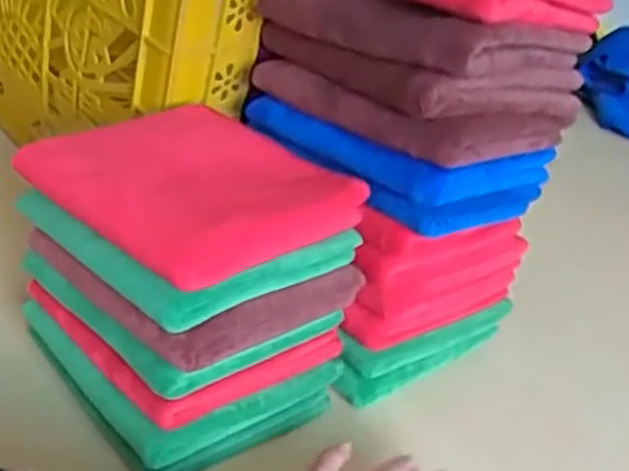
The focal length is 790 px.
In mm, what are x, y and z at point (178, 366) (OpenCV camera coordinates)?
(-79, 76, 452)

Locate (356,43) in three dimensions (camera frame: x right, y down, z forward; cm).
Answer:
(2.4, -13.1, 55.5)

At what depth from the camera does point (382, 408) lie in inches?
24.55

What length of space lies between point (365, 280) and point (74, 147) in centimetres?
22.0

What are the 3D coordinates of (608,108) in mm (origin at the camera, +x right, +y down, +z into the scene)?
(407, -186, 1276)

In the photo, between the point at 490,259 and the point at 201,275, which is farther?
the point at 490,259

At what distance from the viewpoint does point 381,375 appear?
0.613 meters

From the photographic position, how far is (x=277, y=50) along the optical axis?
63.8cm

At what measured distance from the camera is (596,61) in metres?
1.321

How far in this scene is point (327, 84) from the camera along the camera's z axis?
0.583m

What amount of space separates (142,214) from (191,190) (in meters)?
0.037

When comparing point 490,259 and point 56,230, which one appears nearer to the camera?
point 56,230

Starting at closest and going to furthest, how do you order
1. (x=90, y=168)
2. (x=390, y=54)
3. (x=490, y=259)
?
1. (x=90, y=168)
2. (x=390, y=54)
3. (x=490, y=259)

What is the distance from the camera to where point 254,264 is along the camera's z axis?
464 mm

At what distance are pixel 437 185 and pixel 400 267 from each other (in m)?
0.067

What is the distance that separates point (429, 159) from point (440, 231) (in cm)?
5.8

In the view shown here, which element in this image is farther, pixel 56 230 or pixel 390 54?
pixel 390 54

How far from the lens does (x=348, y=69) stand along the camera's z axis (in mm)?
569

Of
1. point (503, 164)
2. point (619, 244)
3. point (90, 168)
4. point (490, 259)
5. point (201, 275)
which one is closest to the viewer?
point (201, 275)

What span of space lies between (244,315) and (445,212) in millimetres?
166

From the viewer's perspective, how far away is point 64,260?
499 mm

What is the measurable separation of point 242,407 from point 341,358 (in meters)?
0.099

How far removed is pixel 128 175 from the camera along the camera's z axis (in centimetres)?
47.3
